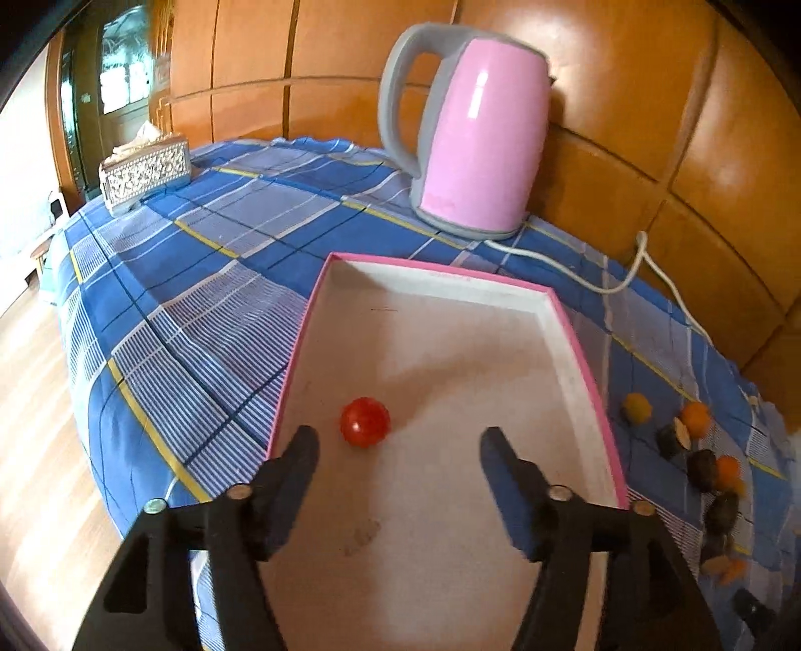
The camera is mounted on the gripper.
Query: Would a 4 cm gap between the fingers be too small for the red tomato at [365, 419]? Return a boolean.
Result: false
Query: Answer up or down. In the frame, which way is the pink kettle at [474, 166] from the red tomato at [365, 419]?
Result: up
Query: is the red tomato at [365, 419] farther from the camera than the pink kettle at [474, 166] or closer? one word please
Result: closer
